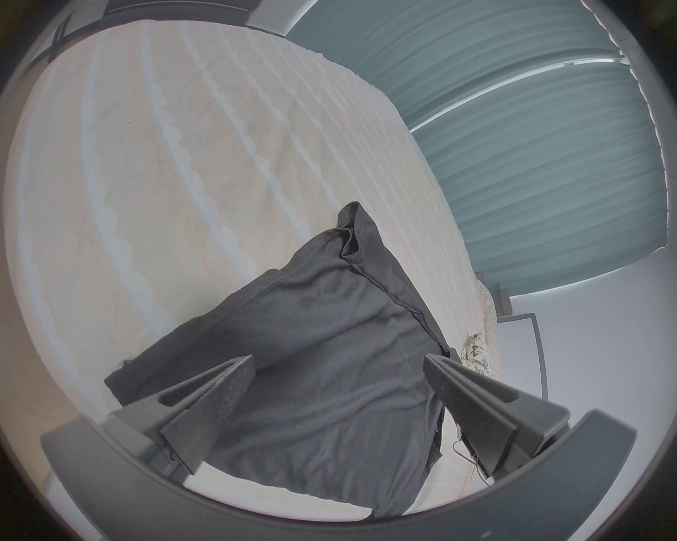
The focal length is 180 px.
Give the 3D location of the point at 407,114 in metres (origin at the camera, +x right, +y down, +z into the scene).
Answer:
(0.520, -1.180, 1.085)

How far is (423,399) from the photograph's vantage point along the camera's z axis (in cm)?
29.2

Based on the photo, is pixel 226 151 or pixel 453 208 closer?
pixel 226 151

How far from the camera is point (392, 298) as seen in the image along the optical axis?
0.911 ft

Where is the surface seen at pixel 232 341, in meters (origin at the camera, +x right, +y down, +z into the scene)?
(-0.076, 0.052, 0.117)

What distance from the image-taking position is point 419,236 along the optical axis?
45.8cm

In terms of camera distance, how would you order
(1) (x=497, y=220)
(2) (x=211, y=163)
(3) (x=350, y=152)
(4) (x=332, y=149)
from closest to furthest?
1. (2) (x=211, y=163)
2. (4) (x=332, y=149)
3. (3) (x=350, y=152)
4. (1) (x=497, y=220)

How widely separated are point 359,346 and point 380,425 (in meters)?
0.125

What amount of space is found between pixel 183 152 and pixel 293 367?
21.8 cm

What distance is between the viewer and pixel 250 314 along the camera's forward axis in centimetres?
13.3

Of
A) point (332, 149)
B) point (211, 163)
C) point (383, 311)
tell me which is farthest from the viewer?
point (332, 149)

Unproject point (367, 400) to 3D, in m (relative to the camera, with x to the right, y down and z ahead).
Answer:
(0.036, 0.160, 0.198)

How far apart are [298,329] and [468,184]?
163.0 centimetres

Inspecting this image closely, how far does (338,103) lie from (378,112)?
343 millimetres

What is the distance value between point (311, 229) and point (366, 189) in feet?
0.557

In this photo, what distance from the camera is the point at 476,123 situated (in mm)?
889

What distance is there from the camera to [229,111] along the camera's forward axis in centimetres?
15.4

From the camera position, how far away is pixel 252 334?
0.424 feet

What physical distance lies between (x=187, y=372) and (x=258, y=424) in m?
0.068

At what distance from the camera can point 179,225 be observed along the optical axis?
0.367ft

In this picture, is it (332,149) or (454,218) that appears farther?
(454,218)

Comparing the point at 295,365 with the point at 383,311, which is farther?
the point at 383,311

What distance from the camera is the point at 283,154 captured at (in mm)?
200
